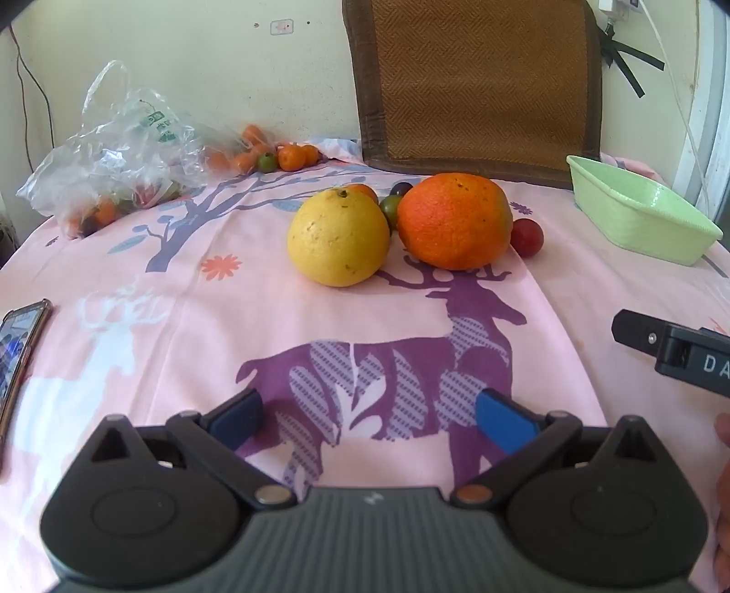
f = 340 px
Relative to the camera, where is the yellow lemon? Axes are x right, y down, z forward; units are mm. -> (-19, -42, 186)
